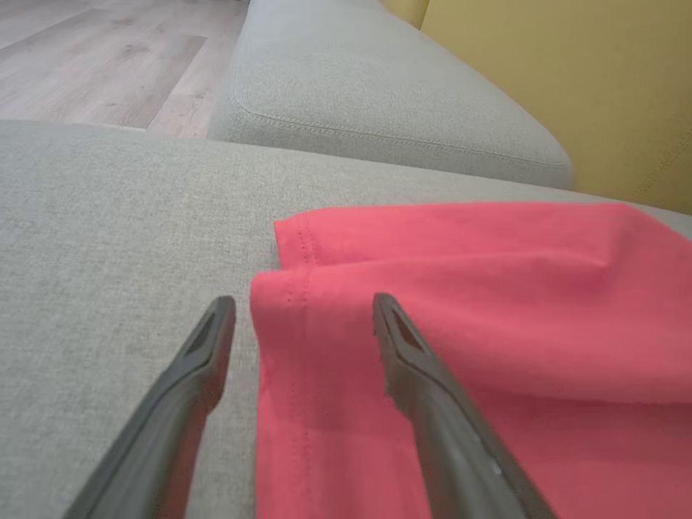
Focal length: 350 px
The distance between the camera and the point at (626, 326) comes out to 5.5 in.
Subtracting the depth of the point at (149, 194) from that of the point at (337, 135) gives 10.3 in.
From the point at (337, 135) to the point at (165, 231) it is 13.0 in.
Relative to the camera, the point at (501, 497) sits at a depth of 2.2 in.
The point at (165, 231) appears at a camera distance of 7.1 in.
